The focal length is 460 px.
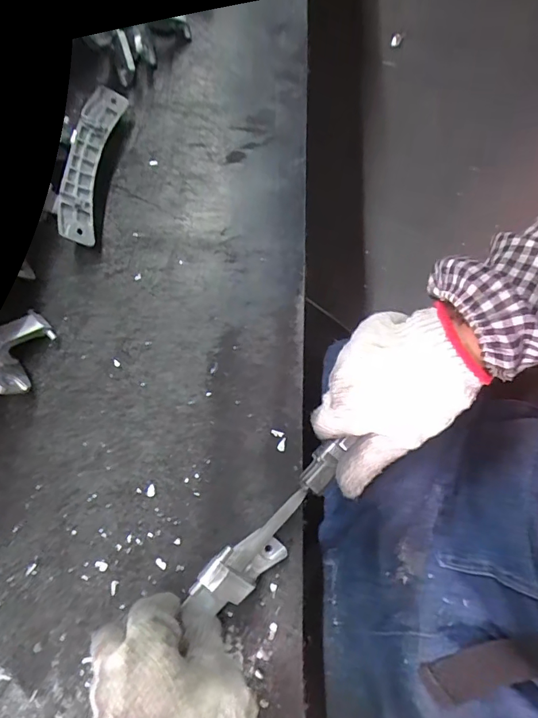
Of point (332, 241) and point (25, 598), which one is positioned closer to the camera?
point (25, 598)

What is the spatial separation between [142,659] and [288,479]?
0.163 m

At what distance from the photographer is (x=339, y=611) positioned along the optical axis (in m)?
0.432

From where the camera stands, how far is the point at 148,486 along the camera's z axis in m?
0.380

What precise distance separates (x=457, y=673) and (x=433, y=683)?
24 millimetres

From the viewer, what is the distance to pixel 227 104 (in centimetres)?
45.7

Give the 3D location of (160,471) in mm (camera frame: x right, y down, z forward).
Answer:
(-90, 93, 383)

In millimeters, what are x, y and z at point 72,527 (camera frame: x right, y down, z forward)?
(-158, 136, 372)

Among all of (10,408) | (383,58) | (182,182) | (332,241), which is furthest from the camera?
(383,58)

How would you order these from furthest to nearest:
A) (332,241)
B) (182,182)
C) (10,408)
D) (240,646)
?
1. (332,241)
2. (182,182)
3. (10,408)
4. (240,646)

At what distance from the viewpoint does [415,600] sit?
1.363 feet

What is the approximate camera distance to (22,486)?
0.381 meters

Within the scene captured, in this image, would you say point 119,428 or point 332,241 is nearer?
point 119,428

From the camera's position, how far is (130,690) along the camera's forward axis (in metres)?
0.268

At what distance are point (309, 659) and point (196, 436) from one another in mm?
242

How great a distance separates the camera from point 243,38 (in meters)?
0.457

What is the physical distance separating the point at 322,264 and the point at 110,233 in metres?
0.748

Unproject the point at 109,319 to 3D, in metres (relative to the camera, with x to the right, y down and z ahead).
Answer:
(-0.142, -0.035, 0.411)

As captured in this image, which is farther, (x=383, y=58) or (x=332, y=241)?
(x=383, y=58)

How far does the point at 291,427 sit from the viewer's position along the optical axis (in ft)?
1.287

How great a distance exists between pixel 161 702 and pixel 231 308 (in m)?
0.285

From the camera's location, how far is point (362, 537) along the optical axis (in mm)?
435

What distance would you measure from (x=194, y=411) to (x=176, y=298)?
103 mm
